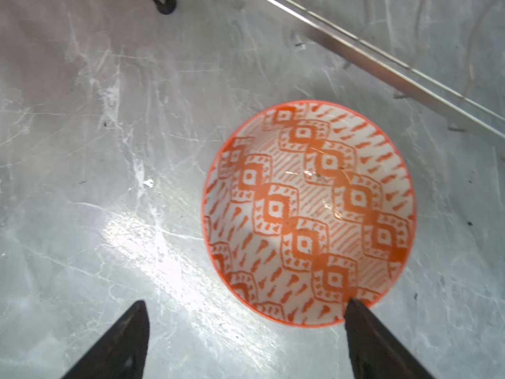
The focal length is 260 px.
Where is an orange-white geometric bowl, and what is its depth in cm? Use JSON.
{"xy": [308, 207], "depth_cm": 19.8}
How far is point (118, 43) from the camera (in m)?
0.203
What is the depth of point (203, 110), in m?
0.202
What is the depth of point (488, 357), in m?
0.197
